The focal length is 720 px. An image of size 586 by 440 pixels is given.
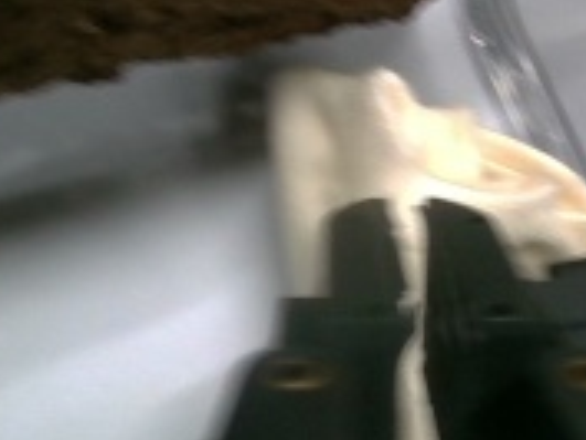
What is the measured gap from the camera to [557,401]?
65 millimetres

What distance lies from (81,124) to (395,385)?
0.283 ft

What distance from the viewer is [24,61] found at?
12.2cm

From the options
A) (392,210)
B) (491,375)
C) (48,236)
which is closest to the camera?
(491,375)

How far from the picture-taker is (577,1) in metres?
0.209

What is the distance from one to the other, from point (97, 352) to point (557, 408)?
86 mm

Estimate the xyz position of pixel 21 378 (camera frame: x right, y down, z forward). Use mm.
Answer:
(-45, 26, 121)

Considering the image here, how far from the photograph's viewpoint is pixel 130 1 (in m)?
0.120

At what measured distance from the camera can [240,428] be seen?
6.4cm

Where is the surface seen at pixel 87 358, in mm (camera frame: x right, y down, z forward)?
(-35, 24, 126)

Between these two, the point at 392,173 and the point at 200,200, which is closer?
the point at 392,173

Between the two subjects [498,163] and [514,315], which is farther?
[498,163]

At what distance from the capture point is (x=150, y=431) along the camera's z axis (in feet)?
0.415

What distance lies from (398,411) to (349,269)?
0.061 ft

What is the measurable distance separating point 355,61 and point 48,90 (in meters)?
0.070

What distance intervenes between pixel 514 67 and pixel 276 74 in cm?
7.1

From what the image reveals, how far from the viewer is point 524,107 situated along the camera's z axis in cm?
18.5

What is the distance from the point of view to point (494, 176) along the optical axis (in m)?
0.134

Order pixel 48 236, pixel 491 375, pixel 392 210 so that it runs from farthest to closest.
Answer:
pixel 48 236 → pixel 392 210 → pixel 491 375

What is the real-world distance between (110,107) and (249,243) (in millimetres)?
38

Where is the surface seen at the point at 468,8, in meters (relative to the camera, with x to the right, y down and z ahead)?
(0.047, -0.056, 0.187)

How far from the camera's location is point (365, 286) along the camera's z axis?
0.085 meters
